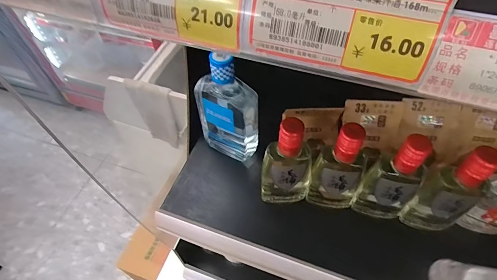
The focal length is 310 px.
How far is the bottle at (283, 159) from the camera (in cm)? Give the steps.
Edge pixels: (289, 116), (284, 203)
Real size: about 11.0 cm
Size in the image = sqrt((289 - 284)^2 + (203 - 116)^2) = 87 px
Distance = focal length * real size / size in the image = 310 * 11.0 / 87 = 39.2 cm
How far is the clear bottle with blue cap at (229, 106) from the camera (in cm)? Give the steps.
Edge pixels: (226, 54), (226, 155)
Real size: about 14.3 cm
Size in the image = 155 - 54 = 101 px
Distance = focal length * real size / size in the image = 310 * 14.3 / 101 = 43.9 cm
